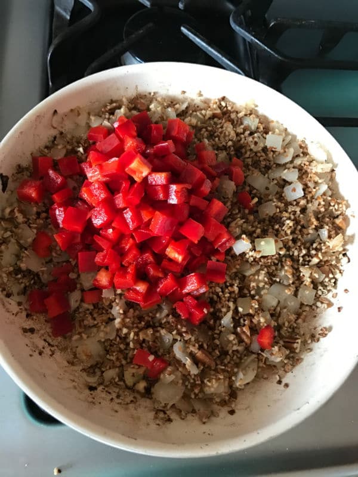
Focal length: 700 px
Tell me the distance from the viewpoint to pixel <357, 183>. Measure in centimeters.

approximately 54.2 cm

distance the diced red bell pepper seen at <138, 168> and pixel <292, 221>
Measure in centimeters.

approximately 12.9 cm

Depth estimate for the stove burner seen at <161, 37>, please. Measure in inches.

approximately 23.5 in

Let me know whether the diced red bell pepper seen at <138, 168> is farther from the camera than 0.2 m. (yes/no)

yes

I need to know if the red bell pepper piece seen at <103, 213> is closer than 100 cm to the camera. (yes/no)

yes

